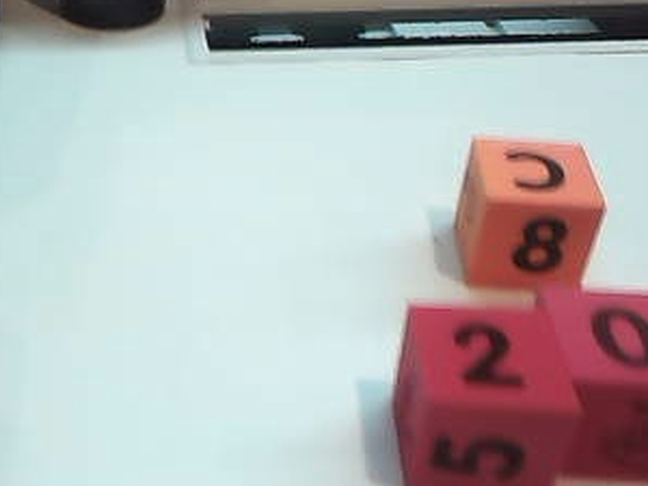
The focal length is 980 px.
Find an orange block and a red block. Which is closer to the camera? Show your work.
Orange block: at (532, 206), depth ≈ 42.3 cm
Red block: at (484, 409), depth ≈ 32.6 cm
Compare the depths: 32.6 < 42.3
Answer: red block
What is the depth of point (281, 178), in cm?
52.5
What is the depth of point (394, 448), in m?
0.374
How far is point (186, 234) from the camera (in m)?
0.484
